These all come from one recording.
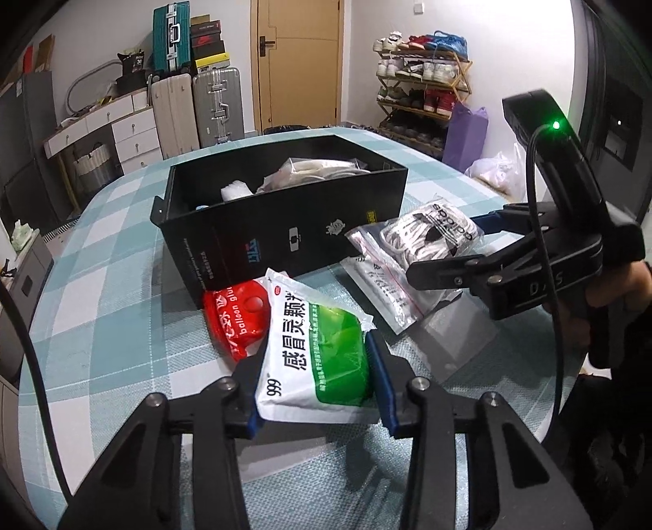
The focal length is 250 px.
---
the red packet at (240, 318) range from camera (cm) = 13.3
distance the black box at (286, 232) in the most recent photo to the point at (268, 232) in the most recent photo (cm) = 1.2
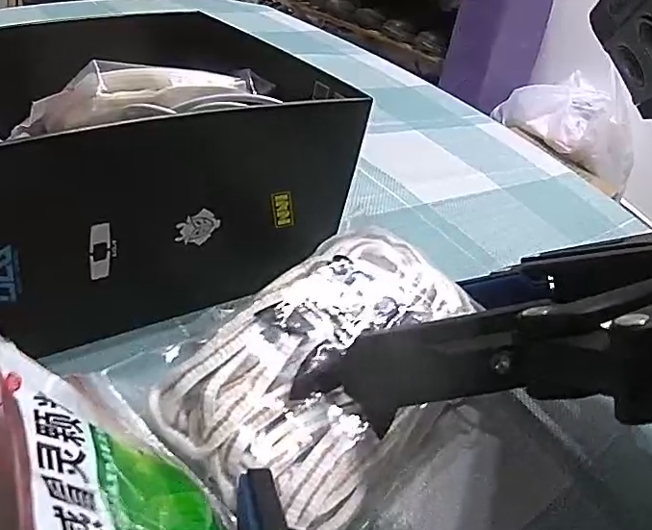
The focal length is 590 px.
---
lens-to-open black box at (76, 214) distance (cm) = 14.5
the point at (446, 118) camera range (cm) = 44.5
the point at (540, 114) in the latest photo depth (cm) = 140.1
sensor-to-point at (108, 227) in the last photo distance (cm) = 15.5
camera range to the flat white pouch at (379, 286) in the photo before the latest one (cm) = 16.3
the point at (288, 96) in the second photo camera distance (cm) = 22.2
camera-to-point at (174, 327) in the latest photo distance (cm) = 19.0
